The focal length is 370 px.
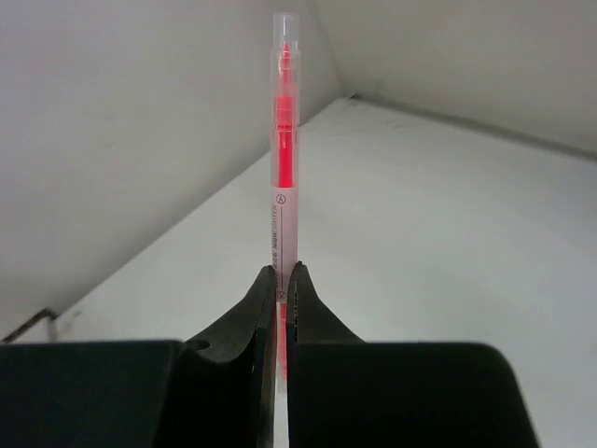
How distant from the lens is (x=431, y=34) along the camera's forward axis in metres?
0.526

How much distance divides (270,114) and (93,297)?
47.4 centimetres

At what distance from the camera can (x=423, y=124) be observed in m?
0.605

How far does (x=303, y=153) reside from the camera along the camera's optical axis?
27.12 inches

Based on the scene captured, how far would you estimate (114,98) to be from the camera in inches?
23.11

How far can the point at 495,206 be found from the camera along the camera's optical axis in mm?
440

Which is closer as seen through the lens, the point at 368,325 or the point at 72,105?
the point at 368,325

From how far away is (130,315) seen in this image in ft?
1.879

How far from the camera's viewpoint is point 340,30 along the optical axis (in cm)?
68.4

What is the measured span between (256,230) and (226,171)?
209mm

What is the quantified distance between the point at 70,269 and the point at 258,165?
390 mm

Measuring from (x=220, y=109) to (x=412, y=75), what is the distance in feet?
1.137

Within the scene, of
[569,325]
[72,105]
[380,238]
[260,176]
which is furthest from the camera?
[260,176]

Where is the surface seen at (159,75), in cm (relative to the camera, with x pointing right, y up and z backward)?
(-23.4, 25.2, -61.0)

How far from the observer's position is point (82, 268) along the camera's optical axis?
66.6cm

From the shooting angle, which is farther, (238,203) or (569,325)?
(238,203)

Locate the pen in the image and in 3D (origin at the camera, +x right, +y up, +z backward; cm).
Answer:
(282, 140), at (-0.6, 3.0, -12.7)

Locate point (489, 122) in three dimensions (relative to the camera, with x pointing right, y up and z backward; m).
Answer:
(0.285, 0.156, -0.551)
